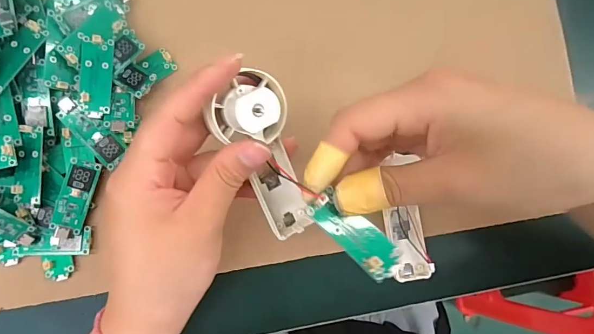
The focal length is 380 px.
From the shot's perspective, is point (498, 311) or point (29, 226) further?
point (498, 311)

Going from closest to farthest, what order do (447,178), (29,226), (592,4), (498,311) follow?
(447,178) → (29,226) → (592,4) → (498,311)

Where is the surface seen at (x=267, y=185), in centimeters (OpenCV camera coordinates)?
(-1.7, 1.0, 20.8)

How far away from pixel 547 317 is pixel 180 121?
0.99m

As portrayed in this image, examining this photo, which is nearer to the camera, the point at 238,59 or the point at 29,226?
the point at 238,59

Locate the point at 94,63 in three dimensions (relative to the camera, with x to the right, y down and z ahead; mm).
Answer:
(-129, -66, 229)

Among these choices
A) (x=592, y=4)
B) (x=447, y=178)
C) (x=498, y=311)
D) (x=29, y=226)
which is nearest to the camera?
(x=447, y=178)

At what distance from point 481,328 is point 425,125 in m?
1.17

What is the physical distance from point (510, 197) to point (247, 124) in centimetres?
11.1

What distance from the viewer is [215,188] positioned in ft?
0.56

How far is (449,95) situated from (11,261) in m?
0.27

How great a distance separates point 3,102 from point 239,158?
15.9 cm

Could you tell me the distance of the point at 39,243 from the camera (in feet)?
0.75

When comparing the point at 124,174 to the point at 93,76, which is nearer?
the point at 124,174

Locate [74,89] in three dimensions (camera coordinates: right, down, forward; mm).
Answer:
(-142, -50, 230)

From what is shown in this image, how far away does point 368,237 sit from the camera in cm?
18.3

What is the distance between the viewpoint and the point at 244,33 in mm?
275

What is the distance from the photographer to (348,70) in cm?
27.9

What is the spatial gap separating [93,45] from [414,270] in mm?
260

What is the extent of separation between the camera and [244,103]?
0.552 ft

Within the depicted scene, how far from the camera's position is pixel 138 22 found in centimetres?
25.4

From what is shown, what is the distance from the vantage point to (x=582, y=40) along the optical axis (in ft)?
1.03

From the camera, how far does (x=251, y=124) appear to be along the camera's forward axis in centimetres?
17.1
